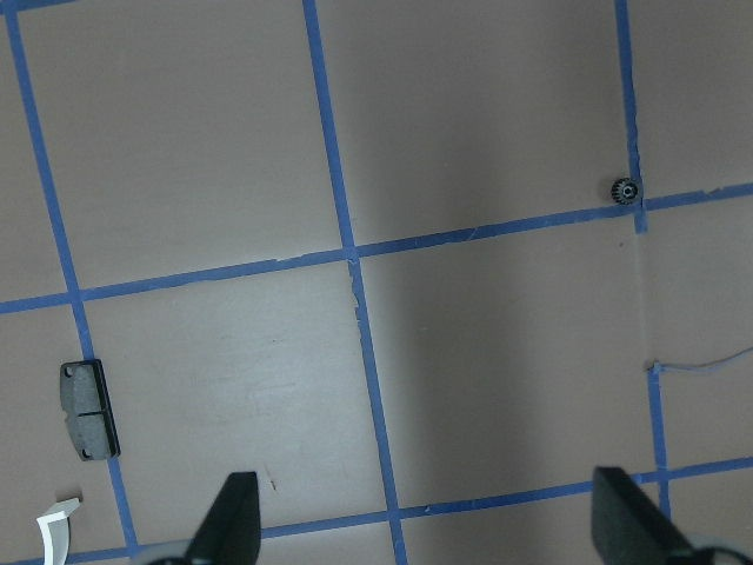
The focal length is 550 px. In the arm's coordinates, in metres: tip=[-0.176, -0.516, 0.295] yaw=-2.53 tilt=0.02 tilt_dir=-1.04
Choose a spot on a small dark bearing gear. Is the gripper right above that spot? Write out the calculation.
Small dark bearing gear: pixel (626, 191)
Going straight down, the gripper lands at: (396, 316)
Gap right in the picture ≈ 0.190 m
Gap up in the picture ≈ 0.102 m
Picture right, in the arm's axes = (cos(yaw), sin(yaw)) = (cos(-2.53), sin(-2.53)) = (-0.819, -0.574)
Picture up, in the arm's axes = (-sin(yaw), cos(yaw)) = (0.574, -0.819)
Move = gap right × picture right + gap up × picture up = 0.190 × (-0.819, -0.574) + 0.102 × (0.574, -0.819) = (-0.097, -0.193) m
New position = tip + move = (-0.176, -0.516) + (-0.097, -0.193) = (-0.273, -0.709) m
Distance to move = √((-0.097)² + (-0.193)²) = 0.216 m
Lined up (within 0.02 m)? 0.216 ≥ 0.02, so no
